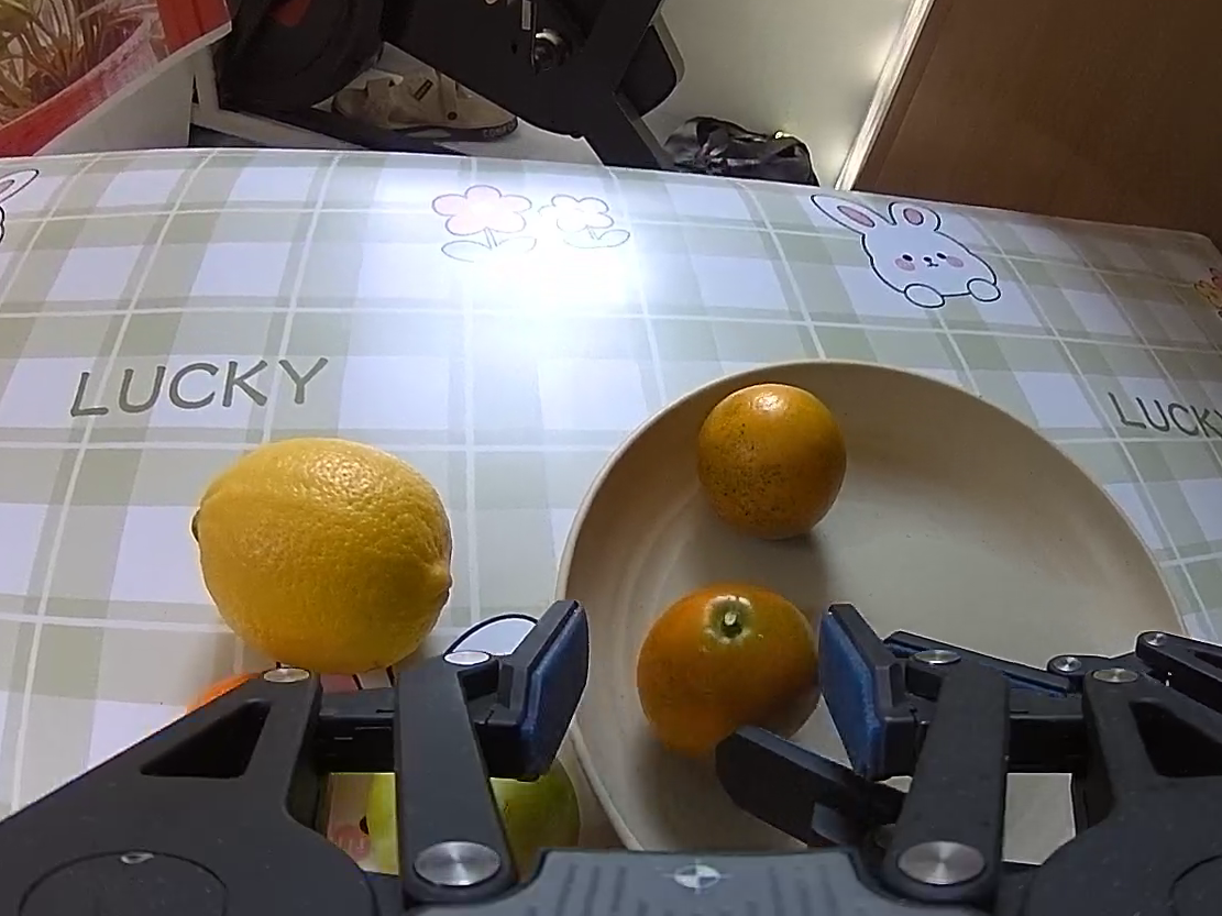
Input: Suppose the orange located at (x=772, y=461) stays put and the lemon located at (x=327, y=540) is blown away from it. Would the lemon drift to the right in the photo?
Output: No.
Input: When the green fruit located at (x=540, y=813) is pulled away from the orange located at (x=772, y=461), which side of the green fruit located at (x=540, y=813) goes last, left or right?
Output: Right.
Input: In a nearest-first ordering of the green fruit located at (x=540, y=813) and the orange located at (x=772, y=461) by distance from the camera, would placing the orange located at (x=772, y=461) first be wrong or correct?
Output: Wrong.
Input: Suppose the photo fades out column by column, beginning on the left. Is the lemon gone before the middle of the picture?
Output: Yes.
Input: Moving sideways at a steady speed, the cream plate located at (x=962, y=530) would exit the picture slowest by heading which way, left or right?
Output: Left.
